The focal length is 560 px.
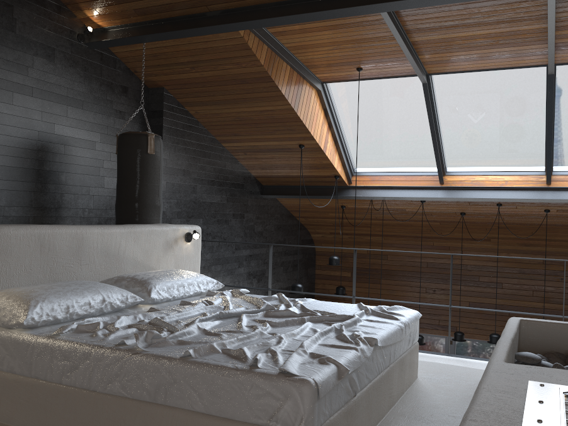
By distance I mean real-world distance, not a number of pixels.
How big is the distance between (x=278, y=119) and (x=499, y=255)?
472 cm

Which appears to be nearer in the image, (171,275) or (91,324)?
(91,324)

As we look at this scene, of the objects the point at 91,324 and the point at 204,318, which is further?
the point at 204,318

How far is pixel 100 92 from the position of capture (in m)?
5.77

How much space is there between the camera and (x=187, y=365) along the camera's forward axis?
2199 millimetres

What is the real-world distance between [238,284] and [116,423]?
5.69 meters

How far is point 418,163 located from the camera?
24.9 ft

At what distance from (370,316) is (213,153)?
451 centimetres

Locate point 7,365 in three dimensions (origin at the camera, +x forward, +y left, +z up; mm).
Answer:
(2635, 1289, -712)

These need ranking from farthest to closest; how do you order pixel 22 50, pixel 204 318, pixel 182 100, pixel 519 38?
pixel 182 100, pixel 519 38, pixel 22 50, pixel 204 318

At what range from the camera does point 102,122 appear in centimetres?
581

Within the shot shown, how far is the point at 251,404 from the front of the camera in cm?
207

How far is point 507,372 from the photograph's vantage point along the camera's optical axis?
2322 millimetres

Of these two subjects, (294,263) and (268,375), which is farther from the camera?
(294,263)

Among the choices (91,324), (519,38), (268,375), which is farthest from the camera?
(519,38)

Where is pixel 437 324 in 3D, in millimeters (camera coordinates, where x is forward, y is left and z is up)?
(9558, -2646, -1923)

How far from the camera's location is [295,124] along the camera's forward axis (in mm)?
6620

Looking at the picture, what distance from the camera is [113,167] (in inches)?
235

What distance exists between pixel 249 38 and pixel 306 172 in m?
2.79

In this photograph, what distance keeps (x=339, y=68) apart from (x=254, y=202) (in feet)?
8.81

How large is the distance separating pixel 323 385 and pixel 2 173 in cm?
381

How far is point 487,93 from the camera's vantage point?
641cm

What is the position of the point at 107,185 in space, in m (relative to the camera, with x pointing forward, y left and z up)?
(5.90, 1.85, 0.28)
